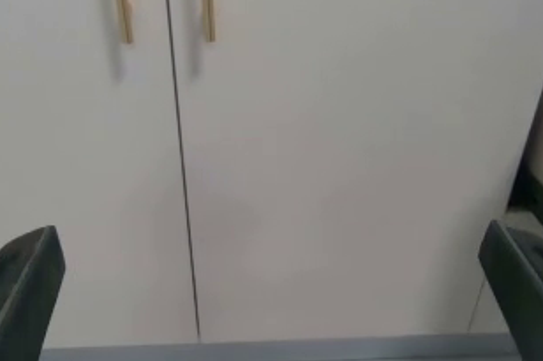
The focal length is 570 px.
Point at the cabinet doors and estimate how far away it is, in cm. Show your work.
Position in the image: (200, 120)
Edges: (182, 141), (522, 141)
Size in the image = 522 - 182 = 340 px
True size: about 40.9 cm
Depth = focal length * true size / size in the image = 570 * 40.9 / 340 = 68.6 cm
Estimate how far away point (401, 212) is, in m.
0.745
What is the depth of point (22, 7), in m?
0.561
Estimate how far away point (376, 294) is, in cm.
83.8
